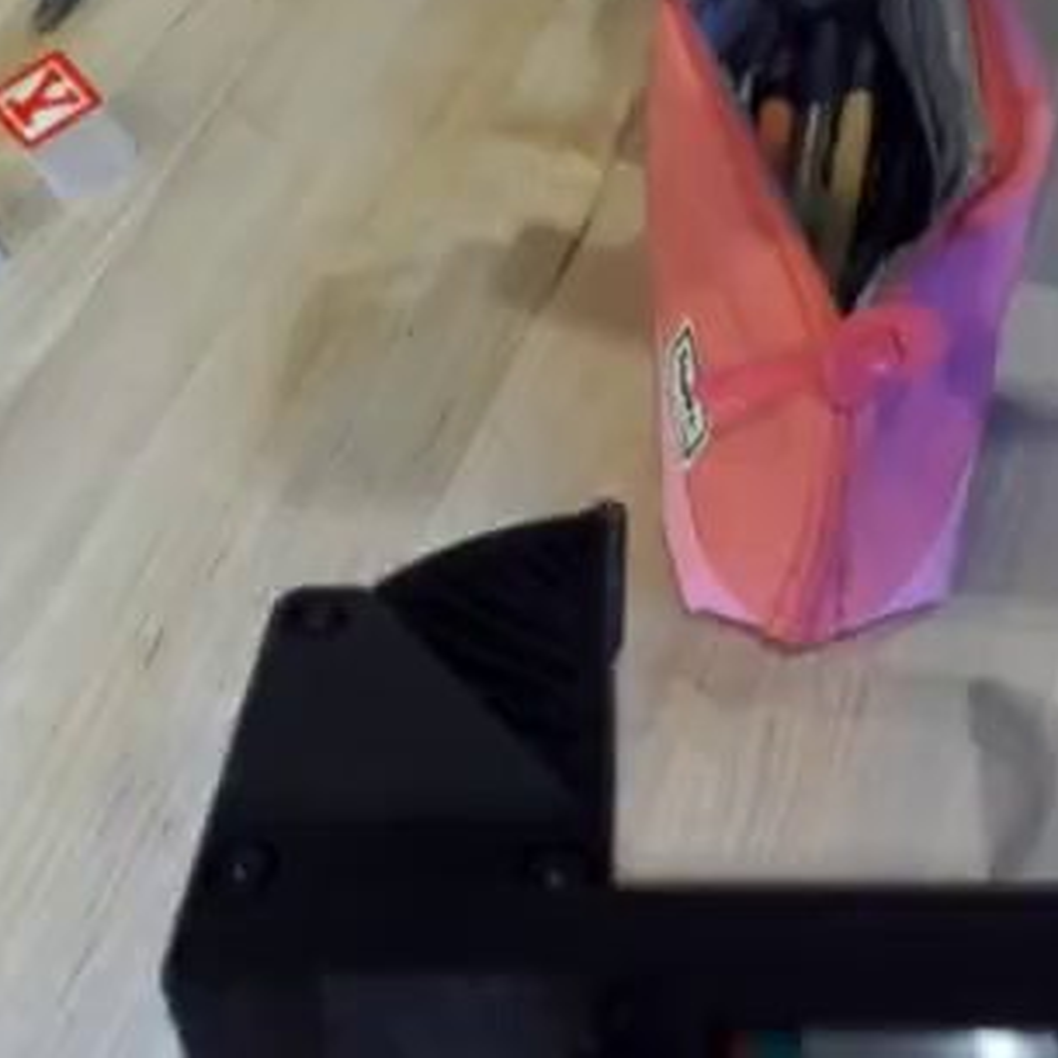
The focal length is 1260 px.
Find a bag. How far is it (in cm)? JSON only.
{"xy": [823, 369], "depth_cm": 28.5}
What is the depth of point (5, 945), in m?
0.330
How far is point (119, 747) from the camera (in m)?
0.350
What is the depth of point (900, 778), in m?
0.342
